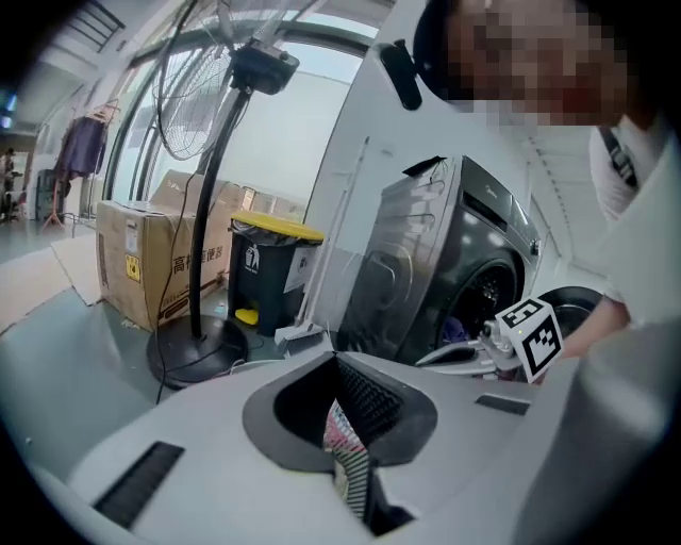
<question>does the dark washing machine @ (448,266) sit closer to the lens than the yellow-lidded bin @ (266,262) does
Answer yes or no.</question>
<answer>yes</answer>
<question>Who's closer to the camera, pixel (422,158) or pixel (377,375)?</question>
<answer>pixel (377,375)</answer>
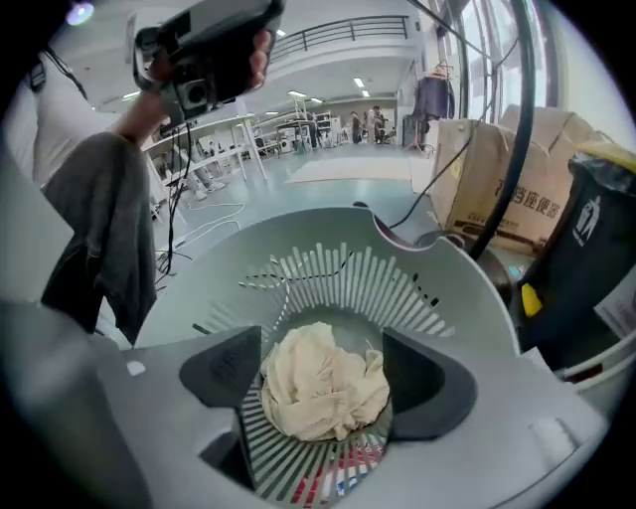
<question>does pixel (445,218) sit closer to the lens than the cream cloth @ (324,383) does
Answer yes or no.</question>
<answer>no</answer>
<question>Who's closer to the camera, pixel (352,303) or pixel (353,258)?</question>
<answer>pixel (353,258)</answer>
